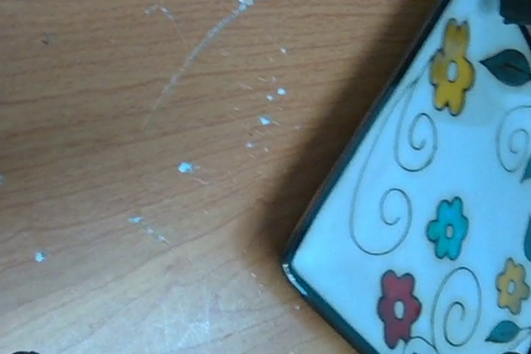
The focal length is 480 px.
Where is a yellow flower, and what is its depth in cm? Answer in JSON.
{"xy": [452, 75], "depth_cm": 24.9}
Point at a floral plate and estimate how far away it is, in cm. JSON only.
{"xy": [430, 246], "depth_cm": 25.0}
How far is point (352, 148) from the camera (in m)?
0.20
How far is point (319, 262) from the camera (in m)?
0.20
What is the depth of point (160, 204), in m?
0.17
